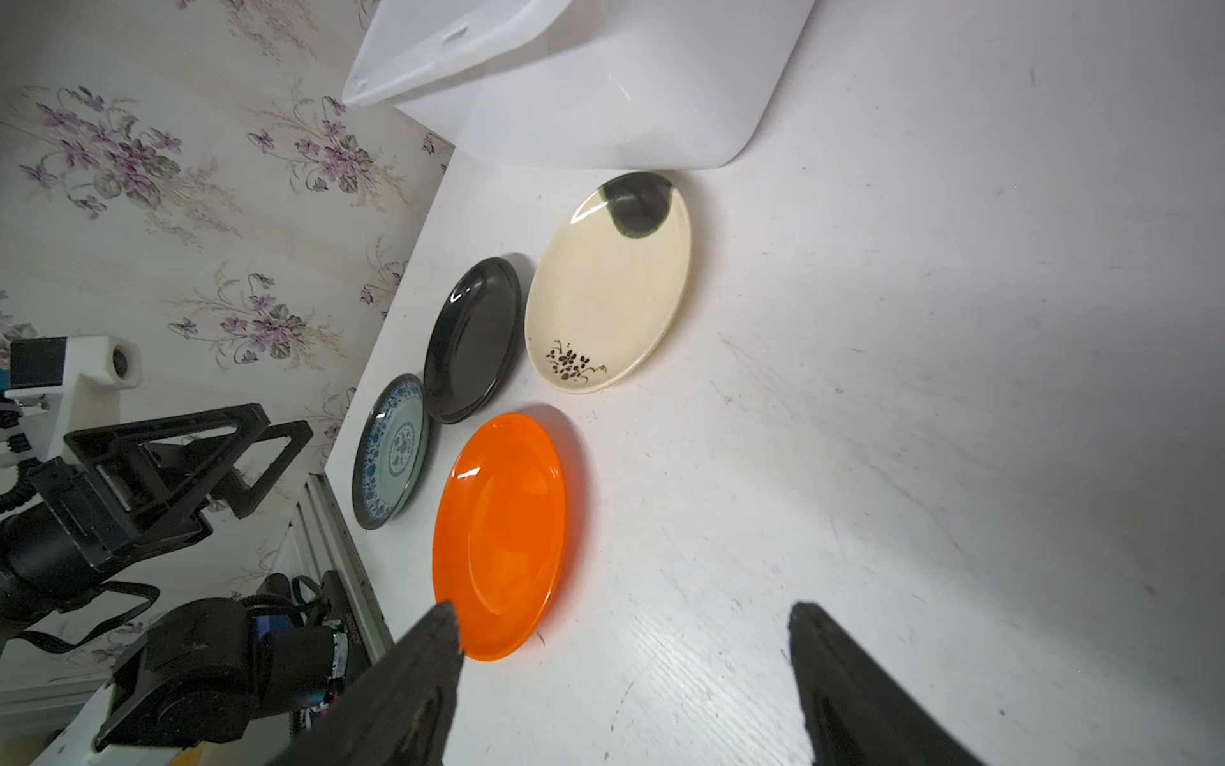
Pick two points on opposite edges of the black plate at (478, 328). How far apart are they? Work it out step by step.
Real size ≈ 14.8 cm
Edges: (444, 423), (502, 258)
Apparent size = √((502 − 444)² + (423 − 258)²) = 175 px
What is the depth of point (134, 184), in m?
0.467
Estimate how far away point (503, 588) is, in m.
0.296
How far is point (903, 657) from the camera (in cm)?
15.4
